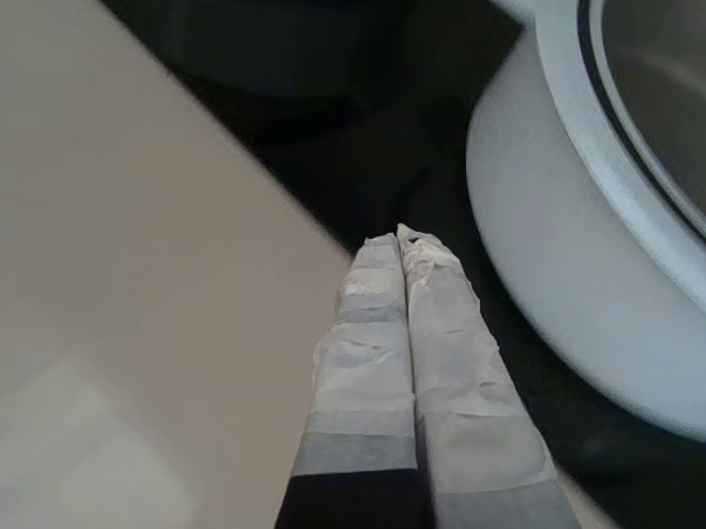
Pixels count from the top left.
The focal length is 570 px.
- Determine whether point x=185, y=235 or point x=127, y=503 is closer to the camera.
- Point x=127, y=503
- Which is the more distant of point x=325, y=13 and point x=231, y=292?
- Point x=325, y=13
- How far is point x=443, y=79 to point x=325, y=13?
- 0.099 m
- From point x=672, y=382, how far is point x=231, y=292?
- 0.235 m
- depth from camera for point x=672, y=382
- 0.289 m
- Camera distance of point x=575, y=438?
- 0.316 m
- From the camera, how far is point x=443, y=79?
- 0.421 m
- How far does point x=575, y=438 sit from point x=185, y=235?
- 0.245 m
